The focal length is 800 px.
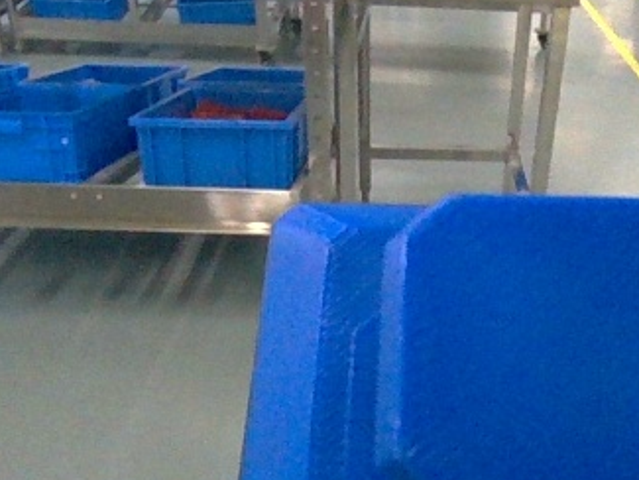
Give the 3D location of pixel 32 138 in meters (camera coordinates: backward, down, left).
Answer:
(-1.866, -0.219, 0.625)

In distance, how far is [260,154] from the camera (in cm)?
177.8

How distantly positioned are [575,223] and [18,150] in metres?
1.945

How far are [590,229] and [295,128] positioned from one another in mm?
1782

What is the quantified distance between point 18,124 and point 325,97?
0.669 m

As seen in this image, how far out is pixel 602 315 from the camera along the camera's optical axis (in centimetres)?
6.1

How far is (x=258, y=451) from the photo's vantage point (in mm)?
65

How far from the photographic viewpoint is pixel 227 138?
177.4cm

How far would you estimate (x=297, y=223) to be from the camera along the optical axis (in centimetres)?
7.4

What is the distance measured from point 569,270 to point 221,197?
174.9cm

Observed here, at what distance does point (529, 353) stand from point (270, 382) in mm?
22

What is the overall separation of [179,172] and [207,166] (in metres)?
0.063

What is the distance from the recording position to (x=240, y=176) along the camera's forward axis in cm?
180.2

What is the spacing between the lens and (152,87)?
2.319 m

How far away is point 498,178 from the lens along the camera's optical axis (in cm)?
277.6

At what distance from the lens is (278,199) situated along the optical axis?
1.770m

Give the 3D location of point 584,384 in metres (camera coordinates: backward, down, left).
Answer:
(-0.057, 0.011, -0.020)

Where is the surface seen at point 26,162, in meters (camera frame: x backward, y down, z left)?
(-1.882, -0.168, 0.644)
